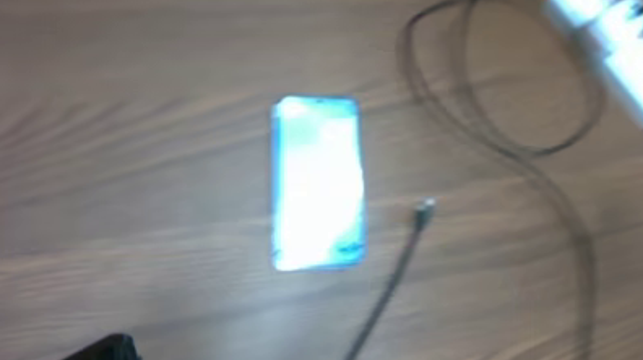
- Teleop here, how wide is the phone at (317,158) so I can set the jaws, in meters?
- about 0.082 meters
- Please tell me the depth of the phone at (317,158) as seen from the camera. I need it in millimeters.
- about 491 millimeters
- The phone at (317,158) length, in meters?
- about 0.160 meters
